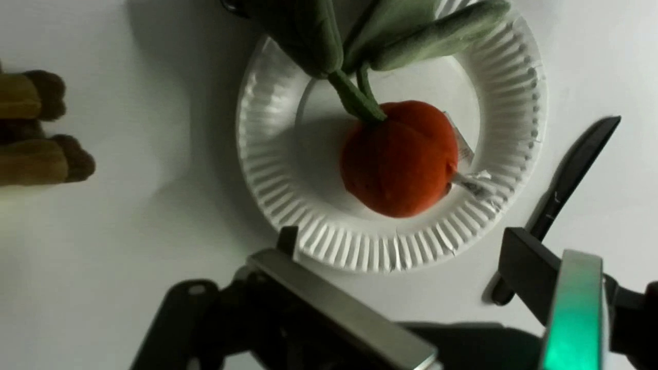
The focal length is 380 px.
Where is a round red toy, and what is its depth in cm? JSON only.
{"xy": [401, 159], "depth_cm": 21.6}
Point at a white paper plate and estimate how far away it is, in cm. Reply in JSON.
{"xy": [369, 252], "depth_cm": 30.8}
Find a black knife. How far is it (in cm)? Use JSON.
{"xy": [571, 174], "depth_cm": 30.9}
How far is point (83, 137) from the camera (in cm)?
26.6
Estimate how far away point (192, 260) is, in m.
0.303
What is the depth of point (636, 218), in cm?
33.2
